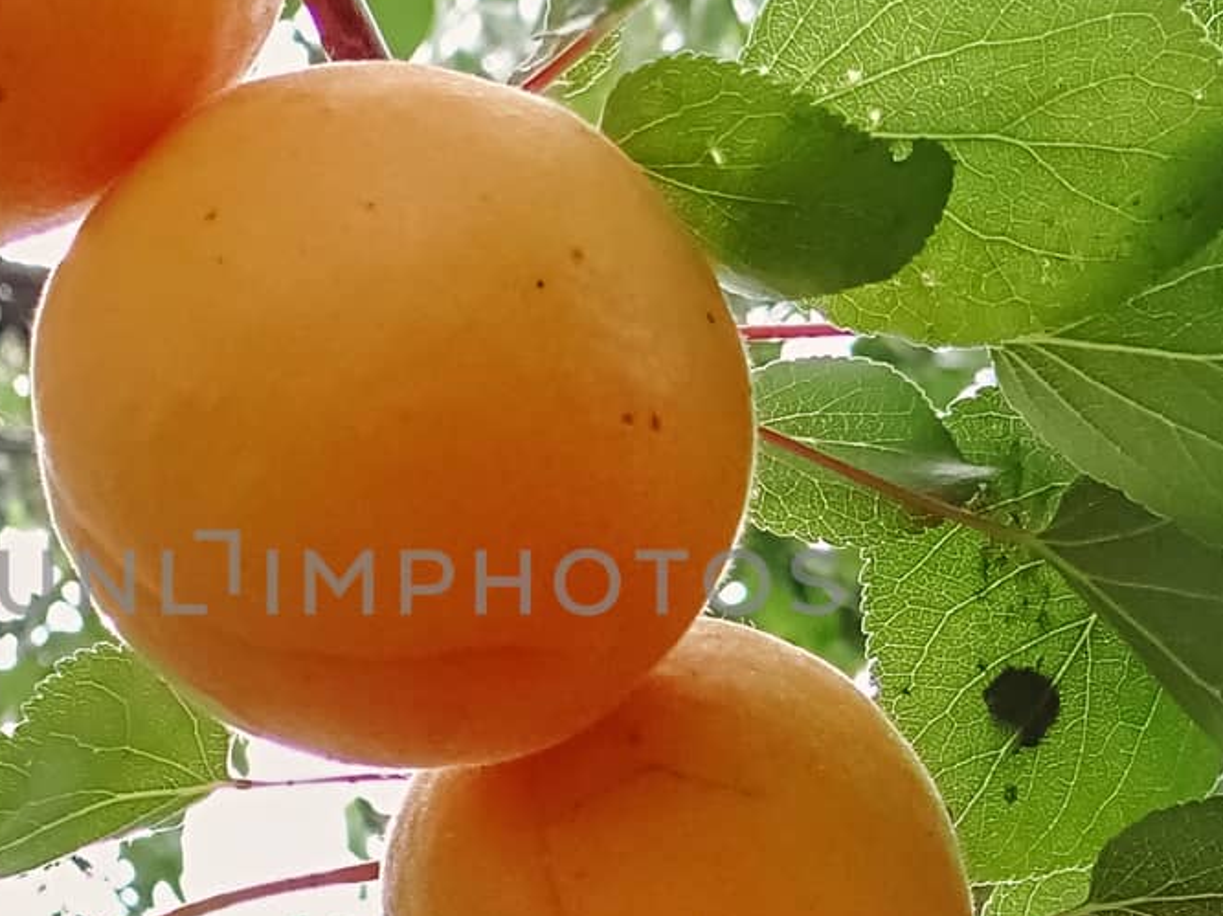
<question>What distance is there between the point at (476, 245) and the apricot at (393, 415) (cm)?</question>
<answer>roughly 1.1 cm</answer>
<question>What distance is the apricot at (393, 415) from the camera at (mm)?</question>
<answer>Around 154 mm.</answer>
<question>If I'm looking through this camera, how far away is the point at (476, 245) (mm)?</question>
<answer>157 mm or so.</answer>
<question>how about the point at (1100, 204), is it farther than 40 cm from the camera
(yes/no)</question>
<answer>No.</answer>
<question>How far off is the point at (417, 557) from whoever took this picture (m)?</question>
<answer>I'd estimate 0.156 m.</answer>
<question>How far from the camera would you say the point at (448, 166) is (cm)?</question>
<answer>It's 16.0 cm away.</answer>
